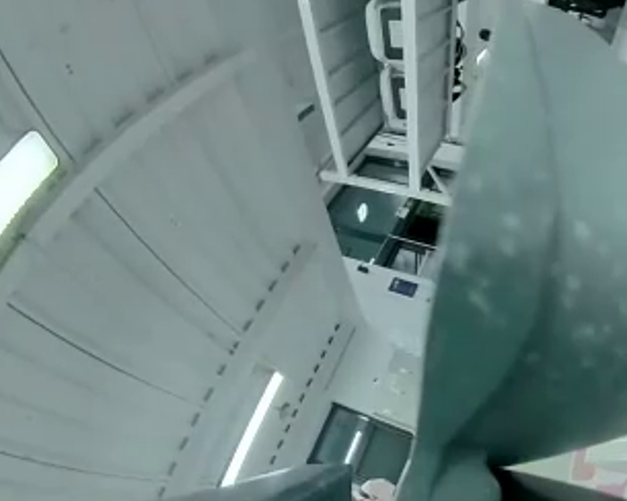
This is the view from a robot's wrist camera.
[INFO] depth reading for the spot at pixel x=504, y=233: 0.05 m
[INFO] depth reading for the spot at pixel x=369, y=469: 4.14 m
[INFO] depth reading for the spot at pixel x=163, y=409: 2.33 m
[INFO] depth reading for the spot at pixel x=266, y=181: 2.88 m
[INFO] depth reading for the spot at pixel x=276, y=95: 2.62 m
